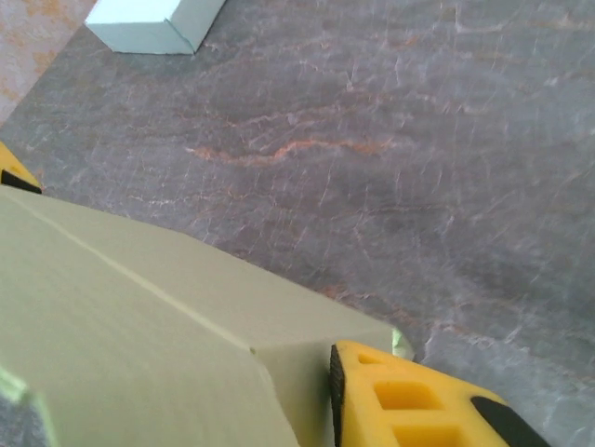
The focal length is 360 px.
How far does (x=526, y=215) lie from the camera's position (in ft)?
0.602

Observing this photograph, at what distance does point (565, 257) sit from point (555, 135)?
0.221ft

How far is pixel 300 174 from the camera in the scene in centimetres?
25.3

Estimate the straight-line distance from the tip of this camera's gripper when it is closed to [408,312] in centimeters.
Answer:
11.3

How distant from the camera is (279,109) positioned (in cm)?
28.5

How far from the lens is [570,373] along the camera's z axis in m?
0.154

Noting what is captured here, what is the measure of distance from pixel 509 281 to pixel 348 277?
8.3cm

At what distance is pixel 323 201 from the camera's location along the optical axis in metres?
0.237

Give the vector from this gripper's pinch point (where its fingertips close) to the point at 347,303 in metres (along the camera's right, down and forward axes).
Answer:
(0.026, 0.011, 0.112)

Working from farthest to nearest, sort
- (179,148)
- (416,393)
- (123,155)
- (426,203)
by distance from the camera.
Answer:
(123,155), (179,148), (426,203), (416,393)

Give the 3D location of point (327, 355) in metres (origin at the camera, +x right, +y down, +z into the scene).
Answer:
(0.007, 0.036, 0.096)

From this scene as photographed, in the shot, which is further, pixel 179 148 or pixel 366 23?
pixel 179 148

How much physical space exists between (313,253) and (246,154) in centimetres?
10.4

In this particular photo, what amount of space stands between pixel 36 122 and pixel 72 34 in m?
0.202

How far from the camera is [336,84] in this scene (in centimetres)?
27.0

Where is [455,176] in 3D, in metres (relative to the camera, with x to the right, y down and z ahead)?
(0.088, -0.025, 0.207)

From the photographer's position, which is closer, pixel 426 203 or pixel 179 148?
pixel 426 203

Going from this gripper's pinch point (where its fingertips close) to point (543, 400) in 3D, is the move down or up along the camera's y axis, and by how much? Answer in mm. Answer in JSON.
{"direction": "down", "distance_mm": 42}

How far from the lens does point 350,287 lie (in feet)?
0.685

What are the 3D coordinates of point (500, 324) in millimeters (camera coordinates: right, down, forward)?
(95, 49, 171)

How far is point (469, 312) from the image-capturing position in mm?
178

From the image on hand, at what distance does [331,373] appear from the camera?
9.3 cm

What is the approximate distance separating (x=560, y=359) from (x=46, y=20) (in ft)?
2.377

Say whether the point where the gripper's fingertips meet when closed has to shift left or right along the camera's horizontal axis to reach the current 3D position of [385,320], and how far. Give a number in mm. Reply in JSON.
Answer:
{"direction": "right", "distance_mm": 44}

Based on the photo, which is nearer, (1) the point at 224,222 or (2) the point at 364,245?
(2) the point at 364,245

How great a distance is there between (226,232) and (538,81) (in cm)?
21.7

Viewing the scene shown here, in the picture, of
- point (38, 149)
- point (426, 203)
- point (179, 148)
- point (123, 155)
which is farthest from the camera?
point (38, 149)
